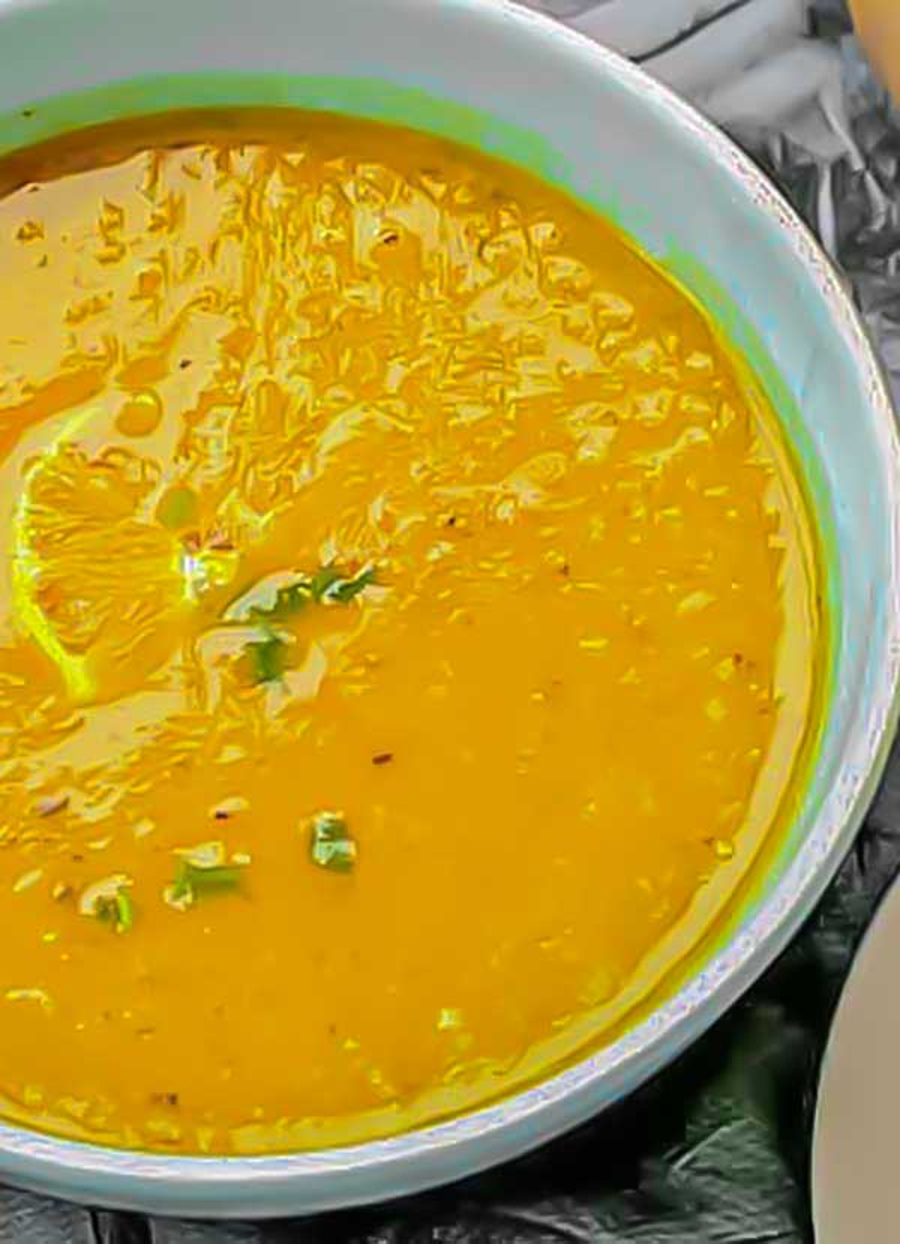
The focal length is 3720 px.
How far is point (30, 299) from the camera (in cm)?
51.1
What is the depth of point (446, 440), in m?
0.500
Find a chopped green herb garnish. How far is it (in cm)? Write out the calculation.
Position in the image: (288, 609)
Opposite edges: (248, 659), (371, 569)
Size in pixels = √((371 − 248)² + (659 − 569)²) = 152 px
Real size ≈ 2.0 cm
Distance = focal length × real size ÷ size in pixels = 3720 × 2.0 ÷ 152 = 48.9 cm
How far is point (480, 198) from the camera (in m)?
0.527
